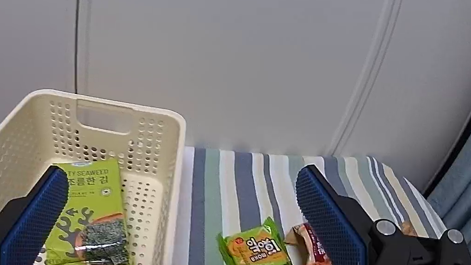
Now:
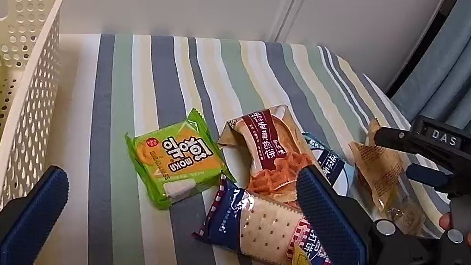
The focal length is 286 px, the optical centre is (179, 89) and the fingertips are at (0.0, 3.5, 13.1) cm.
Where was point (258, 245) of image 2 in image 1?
out of view
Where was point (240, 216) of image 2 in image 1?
out of view
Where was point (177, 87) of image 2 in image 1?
[255, 198]
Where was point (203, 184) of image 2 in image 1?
out of view
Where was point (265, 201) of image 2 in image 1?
out of view
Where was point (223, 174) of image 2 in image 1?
[288, 264]
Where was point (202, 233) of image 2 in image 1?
out of view
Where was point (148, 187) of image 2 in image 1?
out of view
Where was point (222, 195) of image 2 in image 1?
out of view
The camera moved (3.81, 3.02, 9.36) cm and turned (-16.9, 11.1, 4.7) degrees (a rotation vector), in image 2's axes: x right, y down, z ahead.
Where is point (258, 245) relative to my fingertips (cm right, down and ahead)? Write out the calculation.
Same point in image 1: out of view, so can't triangulate
Depth: about 17.7 cm
Right of the camera: about 5.6 cm
Down from the camera: about 11.1 cm
From the fingertips = (right, down, depth) - fingertips = (5.6, 11.1, 17.7) - (0.0, 3.5, 13.1) = (5.6, 7.6, 4.6) cm
Between the fingers? no
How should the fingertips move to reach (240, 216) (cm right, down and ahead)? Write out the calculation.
Same point in image 1: out of view, so can't triangulate
Depth: about 18.5 cm
Right of the camera: about 4.3 cm
Down from the camera: about 9.0 cm
From the fingertips = (right, down, depth) - fingertips = (4.3, 9.0, 18.5) - (0.0, 3.5, 13.1) = (4.3, 5.5, 5.4) cm
Between the fingers? no
